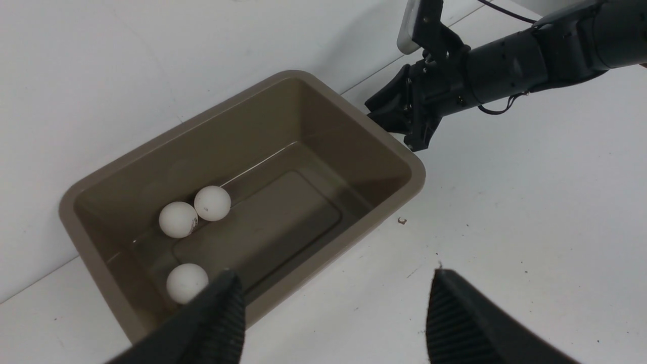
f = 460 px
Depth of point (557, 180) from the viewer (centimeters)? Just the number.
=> 55.6
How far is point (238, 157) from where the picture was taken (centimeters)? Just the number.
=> 54.5
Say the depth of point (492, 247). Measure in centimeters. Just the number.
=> 50.0
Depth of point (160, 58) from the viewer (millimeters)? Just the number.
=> 428
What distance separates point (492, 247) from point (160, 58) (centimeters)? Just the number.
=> 39.1
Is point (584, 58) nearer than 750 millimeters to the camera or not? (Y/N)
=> Y
